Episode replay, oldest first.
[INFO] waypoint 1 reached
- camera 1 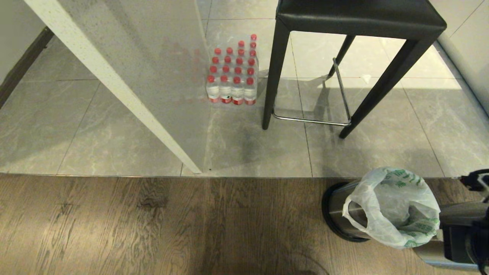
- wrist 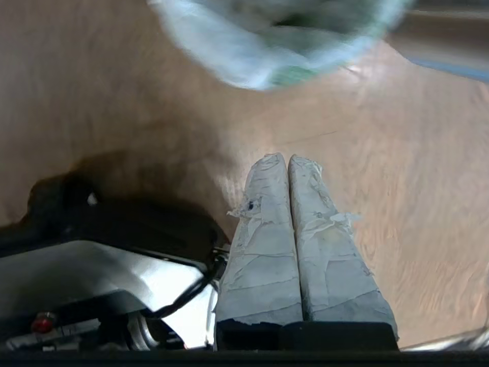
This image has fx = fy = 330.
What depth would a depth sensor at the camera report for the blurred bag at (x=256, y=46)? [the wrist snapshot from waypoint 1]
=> 267 mm
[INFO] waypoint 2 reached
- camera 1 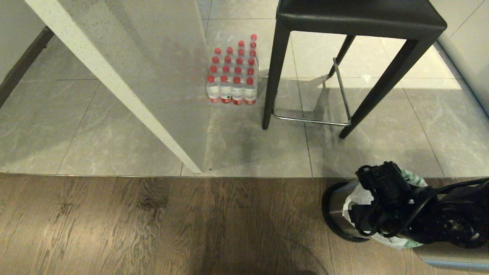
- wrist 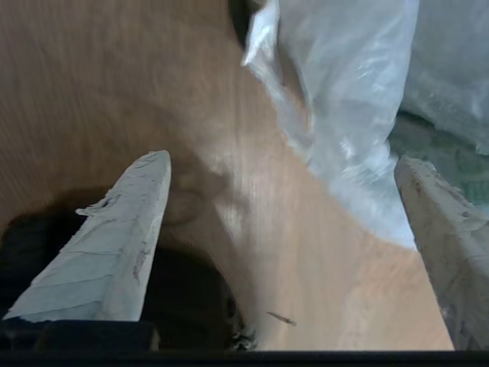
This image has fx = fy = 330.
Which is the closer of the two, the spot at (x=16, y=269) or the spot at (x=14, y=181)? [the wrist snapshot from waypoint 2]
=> the spot at (x=16, y=269)
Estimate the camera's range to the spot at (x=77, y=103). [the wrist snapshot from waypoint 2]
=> 429 mm
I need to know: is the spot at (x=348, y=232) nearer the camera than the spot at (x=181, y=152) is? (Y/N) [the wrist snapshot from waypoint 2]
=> N
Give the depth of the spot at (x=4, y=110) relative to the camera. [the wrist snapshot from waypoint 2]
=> 424 mm
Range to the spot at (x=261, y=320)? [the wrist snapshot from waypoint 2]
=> 743 mm
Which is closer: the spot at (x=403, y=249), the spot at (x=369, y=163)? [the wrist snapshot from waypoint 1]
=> the spot at (x=369, y=163)
